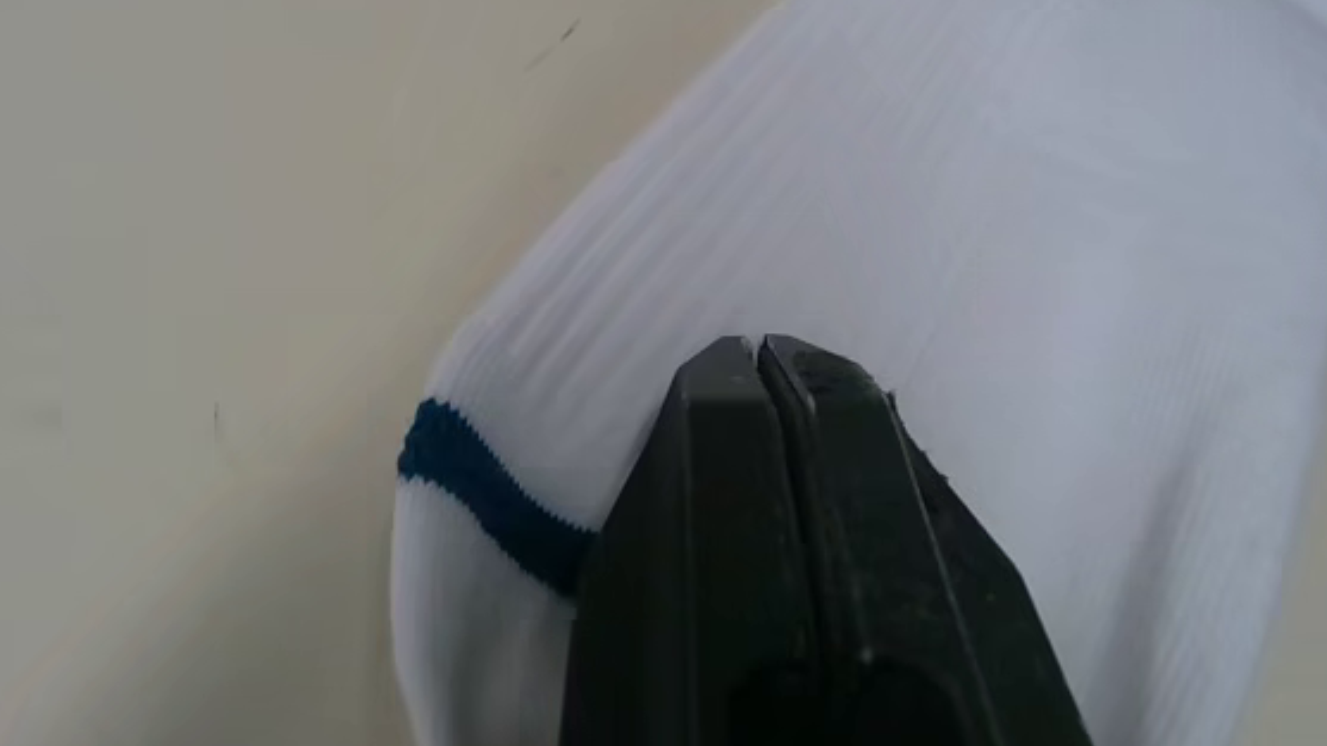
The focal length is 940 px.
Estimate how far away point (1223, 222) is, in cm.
11.8
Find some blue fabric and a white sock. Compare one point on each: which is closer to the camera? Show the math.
Blue fabric: at (446, 456), depth ≈ 8.2 cm
White sock: at (1049, 191), depth ≈ 11.6 cm
Depths: 8.2 < 11.6
Closer to the camera: blue fabric
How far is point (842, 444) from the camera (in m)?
0.070
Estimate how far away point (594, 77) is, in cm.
11.9
